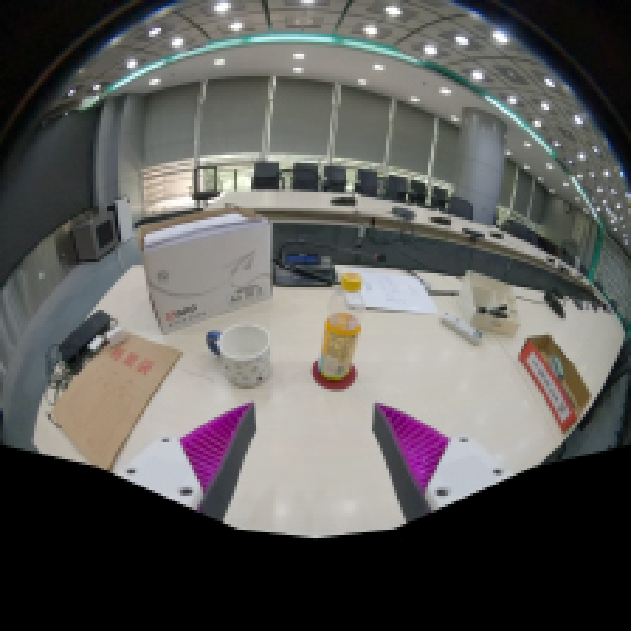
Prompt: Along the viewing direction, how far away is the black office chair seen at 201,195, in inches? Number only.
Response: 144.0

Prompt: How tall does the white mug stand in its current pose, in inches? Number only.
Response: 3.2

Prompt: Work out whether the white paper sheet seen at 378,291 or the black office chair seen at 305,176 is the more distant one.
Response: black office chair

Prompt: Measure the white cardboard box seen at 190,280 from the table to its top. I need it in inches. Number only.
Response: 8.4

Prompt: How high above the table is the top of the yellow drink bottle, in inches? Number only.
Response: 8.3

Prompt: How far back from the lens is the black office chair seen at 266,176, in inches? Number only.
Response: 157.7

